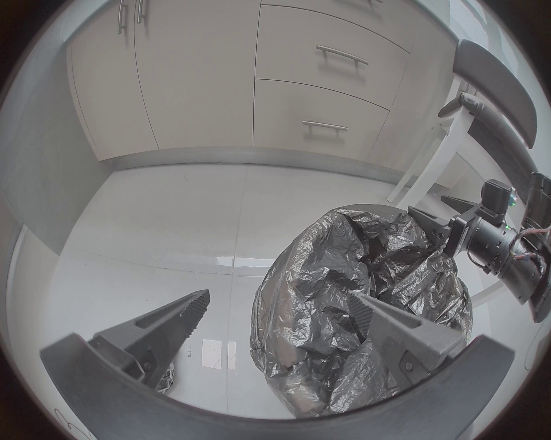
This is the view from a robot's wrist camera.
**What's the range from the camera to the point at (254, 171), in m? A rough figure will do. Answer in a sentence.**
The point at (254, 171) lies at roughly 0.59 m from the camera.

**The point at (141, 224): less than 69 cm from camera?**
Yep.

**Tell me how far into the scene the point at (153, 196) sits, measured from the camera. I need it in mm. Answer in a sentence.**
The distance from the camera to the point at (153, 196) is 453 mm.

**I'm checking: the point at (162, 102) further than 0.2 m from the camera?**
Yep.

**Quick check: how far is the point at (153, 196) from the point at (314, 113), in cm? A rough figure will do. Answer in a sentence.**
Measured point to point, the point at (153, 196) and the point at (314, 113) are 63 cm apart.

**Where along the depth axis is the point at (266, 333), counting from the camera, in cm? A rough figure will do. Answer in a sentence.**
The point at (266, 333) appears at a camera distance of 9 cm.

